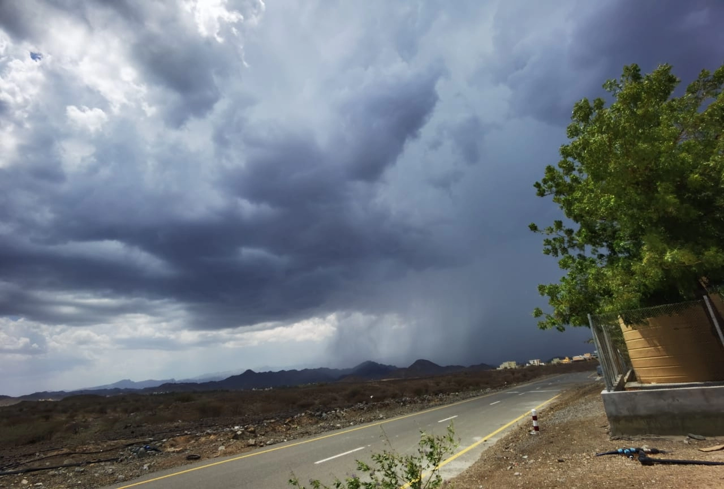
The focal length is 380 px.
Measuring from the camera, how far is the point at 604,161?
915cm

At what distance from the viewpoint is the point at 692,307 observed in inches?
404

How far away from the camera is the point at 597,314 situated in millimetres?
10703

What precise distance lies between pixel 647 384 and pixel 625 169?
7889 mm

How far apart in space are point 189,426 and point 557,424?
74.4 ft

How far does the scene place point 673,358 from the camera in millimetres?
11508

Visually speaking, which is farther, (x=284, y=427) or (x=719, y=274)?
(x=284, y=427)

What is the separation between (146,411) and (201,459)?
92.3 ft

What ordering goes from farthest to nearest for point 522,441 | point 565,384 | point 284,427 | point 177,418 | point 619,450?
point 565,384 > point 177,418 > point 284,427 > point 522,441 > point 619,450

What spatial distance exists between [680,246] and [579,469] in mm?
5462

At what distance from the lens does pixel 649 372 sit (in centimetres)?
1238

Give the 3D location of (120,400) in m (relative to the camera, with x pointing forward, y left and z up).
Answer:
(56.81, 36.44, -23.49)

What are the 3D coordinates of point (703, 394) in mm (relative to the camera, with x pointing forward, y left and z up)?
(8711, -7901, -3470)

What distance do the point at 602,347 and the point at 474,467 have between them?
16.8 feet

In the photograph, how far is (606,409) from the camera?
9.87 meters

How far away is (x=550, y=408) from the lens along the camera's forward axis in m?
20.1

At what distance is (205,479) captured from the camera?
10500 millimetres

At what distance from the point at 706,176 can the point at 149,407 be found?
49725mm

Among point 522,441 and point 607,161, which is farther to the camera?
point 522,441

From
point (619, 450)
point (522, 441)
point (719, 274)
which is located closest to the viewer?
point (619, 450)

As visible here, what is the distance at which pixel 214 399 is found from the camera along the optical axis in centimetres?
4184

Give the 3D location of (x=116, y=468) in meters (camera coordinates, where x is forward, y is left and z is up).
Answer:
(13.59, 8.86, -8.08)

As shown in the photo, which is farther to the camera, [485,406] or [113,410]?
[113,410]
